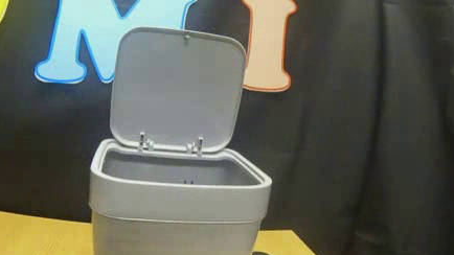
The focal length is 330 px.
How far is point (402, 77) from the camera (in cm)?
82.6
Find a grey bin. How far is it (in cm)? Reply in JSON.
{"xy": [180, 194], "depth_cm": 32.5}
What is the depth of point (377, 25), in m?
0.87
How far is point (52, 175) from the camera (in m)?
0.72
